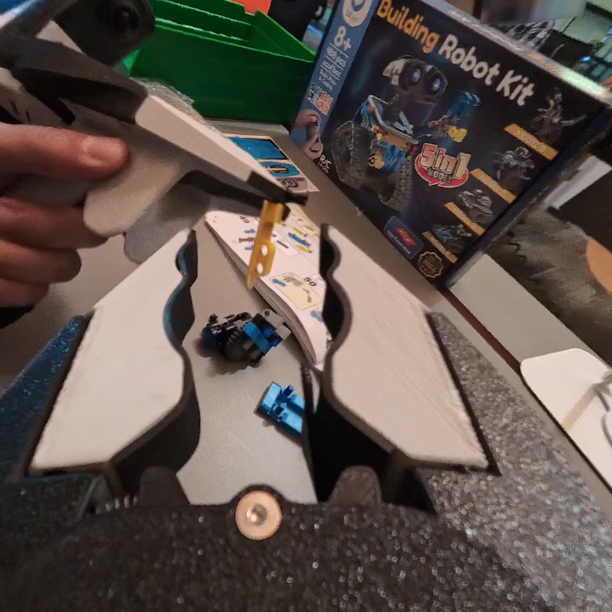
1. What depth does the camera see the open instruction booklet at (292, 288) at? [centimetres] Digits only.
32.7
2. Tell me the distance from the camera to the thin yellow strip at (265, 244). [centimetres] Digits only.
15.9
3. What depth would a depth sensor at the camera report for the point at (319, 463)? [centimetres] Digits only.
25.9
